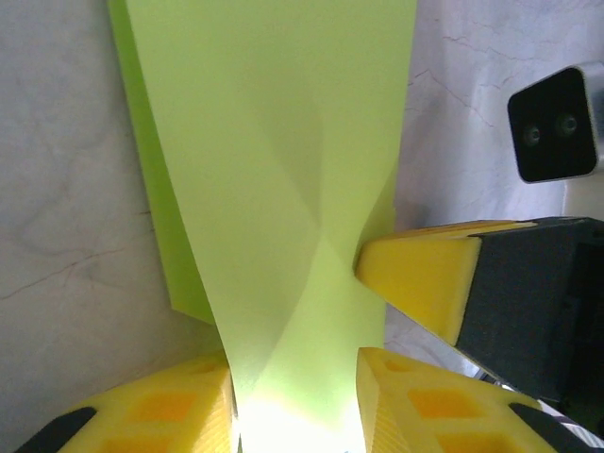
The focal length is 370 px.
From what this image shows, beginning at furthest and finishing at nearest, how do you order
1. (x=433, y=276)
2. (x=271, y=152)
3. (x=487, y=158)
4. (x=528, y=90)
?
1. (x=487, y=158)
2. (x=528, y=90)
3. (x=433, y=276)
4. (x=271, y=152)

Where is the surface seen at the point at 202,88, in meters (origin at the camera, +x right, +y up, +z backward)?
(-0.020, 0.029, -0.078)

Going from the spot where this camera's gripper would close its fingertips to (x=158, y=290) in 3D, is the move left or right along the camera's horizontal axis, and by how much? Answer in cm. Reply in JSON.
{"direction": "left", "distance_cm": 3.2}

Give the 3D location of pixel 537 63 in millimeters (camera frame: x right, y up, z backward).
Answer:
(159, 108, -242)

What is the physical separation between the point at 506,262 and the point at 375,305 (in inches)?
2.26

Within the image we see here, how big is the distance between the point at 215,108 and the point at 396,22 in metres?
0.08

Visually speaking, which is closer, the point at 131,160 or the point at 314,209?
the point at 131,160

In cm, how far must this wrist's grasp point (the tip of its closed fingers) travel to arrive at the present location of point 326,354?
4.7

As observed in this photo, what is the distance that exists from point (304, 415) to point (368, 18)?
13.6cm

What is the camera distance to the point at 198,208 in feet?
0.28

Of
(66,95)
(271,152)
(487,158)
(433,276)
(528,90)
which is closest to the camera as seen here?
(66,95)

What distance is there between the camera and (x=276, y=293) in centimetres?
11.0

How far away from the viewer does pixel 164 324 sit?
0.09 metres

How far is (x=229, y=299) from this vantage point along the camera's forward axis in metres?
0.10

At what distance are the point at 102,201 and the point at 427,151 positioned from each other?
131mm

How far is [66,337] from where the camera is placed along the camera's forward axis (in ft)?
0.23

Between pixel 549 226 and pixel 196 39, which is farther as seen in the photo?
pixel 549 226

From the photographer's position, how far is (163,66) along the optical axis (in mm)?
71

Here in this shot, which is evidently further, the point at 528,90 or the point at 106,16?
the point at 528,90

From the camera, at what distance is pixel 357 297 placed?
14.4cm

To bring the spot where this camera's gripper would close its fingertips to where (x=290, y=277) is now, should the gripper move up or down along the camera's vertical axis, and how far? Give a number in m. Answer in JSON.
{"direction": "up", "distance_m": 0.020}

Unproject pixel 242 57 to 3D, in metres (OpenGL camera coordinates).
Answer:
(-0.012, 0.038, -0.083)

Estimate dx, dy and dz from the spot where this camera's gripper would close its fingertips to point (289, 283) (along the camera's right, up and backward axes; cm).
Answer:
(-0.3, 1.8, -2.0)

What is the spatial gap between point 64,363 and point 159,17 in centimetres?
6.8

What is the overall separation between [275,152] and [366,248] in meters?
0.06

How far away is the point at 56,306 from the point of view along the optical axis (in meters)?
0.07

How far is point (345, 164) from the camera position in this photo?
0.12 m
